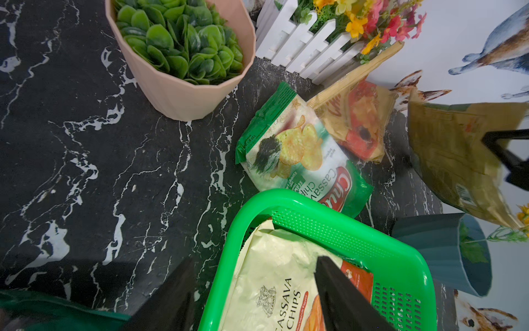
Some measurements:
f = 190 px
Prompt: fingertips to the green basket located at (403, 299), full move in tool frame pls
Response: 25.3 centimetres to the right, 26.0 centimetres down, 12.5 centimetres forward

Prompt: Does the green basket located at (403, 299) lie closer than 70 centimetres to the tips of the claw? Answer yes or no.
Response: yes

